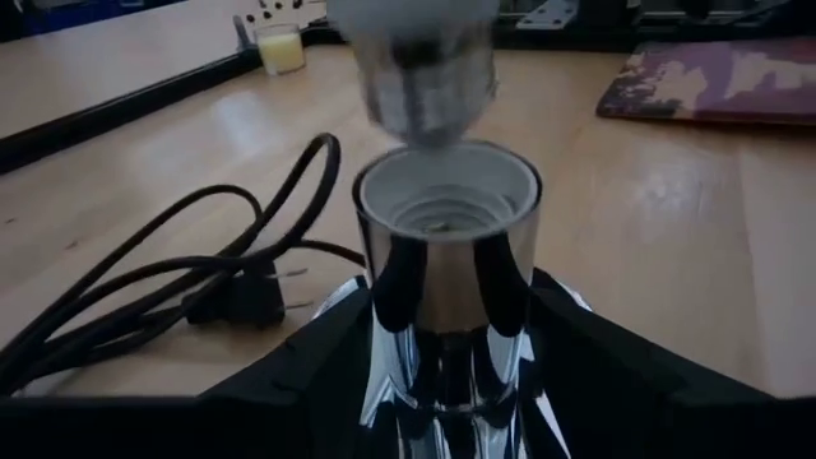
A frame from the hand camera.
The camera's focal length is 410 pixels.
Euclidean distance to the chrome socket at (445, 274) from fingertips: 0.03 m
